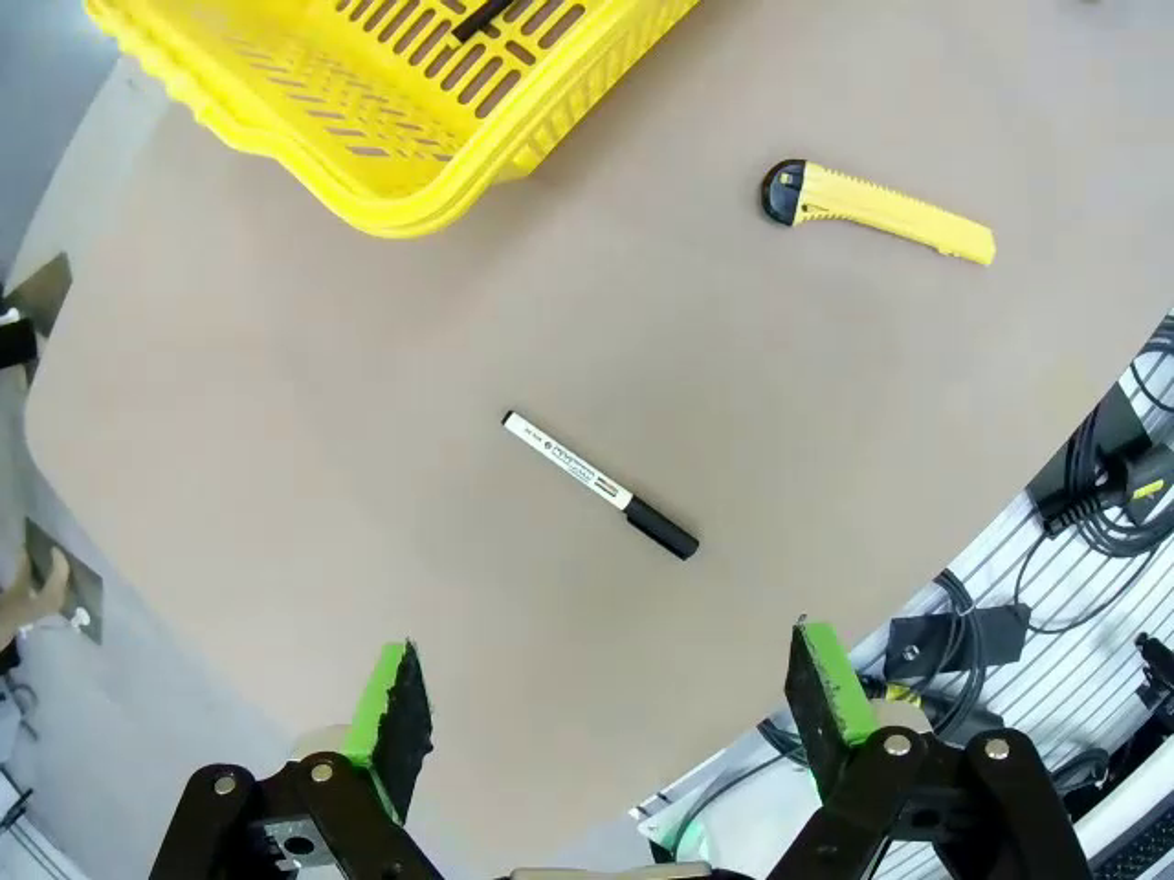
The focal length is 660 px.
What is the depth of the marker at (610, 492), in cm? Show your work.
Actual size ≈ 13.8 cm
Edge pixels: (505, 418), (695, 553)
Size in the image = √((695 - 505)² + (553 - 418)²) = 233 px
Distance from the camera = focal length · actual size / size in the image = 660 · 13.8 / 233 = 39.1 cm
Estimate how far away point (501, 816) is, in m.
0.48
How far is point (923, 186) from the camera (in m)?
0.33
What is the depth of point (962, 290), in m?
0.34
